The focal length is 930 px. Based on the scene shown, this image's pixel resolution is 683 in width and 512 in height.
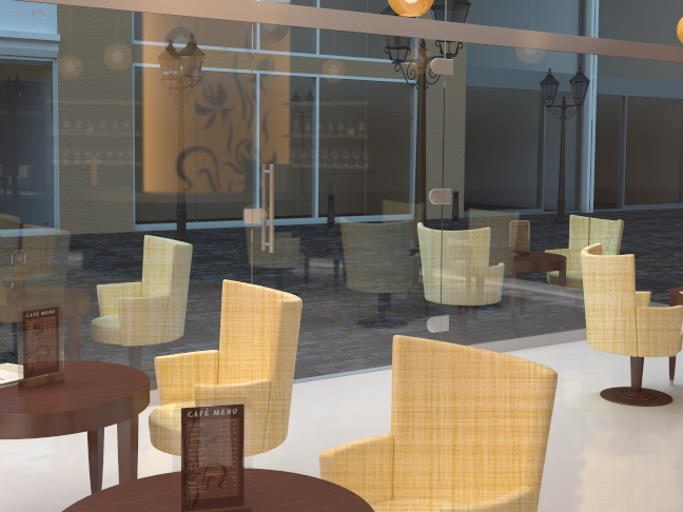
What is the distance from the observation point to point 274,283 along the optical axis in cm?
651

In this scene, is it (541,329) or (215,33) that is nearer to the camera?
(215,33)

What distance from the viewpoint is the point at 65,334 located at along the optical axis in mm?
5780

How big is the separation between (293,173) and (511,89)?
2123 mm

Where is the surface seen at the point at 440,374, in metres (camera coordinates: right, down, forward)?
(0.34, 0.41, 3.28)

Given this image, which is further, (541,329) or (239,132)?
(541,329)

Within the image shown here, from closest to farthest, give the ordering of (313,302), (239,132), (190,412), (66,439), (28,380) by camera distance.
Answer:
(190,412)
(28,380)
(66,439)
(239,132)
(313,302)

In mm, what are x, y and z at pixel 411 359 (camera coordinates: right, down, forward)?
(246, 363, 3289)

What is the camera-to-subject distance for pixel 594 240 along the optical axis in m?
8.17

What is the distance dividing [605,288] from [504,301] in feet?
5.56

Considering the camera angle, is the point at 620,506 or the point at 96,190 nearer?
the point at 620,506

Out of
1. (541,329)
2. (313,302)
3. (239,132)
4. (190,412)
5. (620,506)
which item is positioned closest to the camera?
(190,412)

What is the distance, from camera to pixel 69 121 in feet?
18.5

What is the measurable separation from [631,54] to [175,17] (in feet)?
14.1

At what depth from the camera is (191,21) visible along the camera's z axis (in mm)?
5980

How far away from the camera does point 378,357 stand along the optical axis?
7047mm

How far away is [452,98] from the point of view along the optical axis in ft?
23.5

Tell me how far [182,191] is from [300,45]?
4.32ft

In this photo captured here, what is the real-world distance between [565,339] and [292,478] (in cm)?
562

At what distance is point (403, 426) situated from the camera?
3286 millimetres

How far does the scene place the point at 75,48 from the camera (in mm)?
5621

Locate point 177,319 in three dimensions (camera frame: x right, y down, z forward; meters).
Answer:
(-1.06, 0.41, 6.16)

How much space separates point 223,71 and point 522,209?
113 inches
